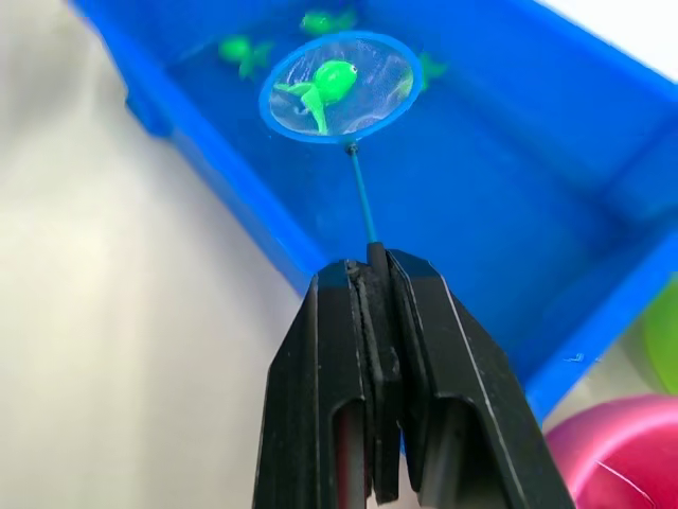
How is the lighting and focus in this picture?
The scene is brightly lit, with the gripper fairly sharp and the background somewhat blurry.
Please compare the surface at <592, 179> and the green fish at <322, 83> and say which is nearer to the camera. Reply in plain English.
The green fish at <322, 83> is closest.
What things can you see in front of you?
Blue bin, small net, green toy fish, pink container, green object, pale surface
What's the range from the camera to the surface at <580, 341> (inches)? Reply in plain English.
5.5 in.
depth from camera for the surface at <103, 215>
Measure in inches. Reply in plain English.
That's 10.3 in.
So how far is the green fish at <322, 83> from the surface at <105, 267> (inches)? Reply in plain English.
I get 6.5 in.
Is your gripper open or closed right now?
Closed on a thin handle
